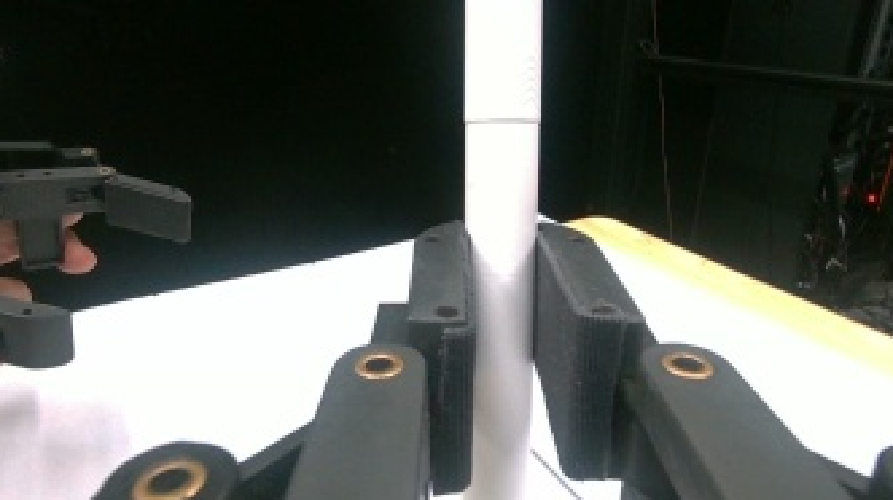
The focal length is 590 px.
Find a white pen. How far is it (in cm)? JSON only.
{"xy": [501, 184], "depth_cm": 9.5}
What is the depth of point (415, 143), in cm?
111.6
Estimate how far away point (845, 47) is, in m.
1.332
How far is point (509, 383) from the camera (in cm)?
9.8
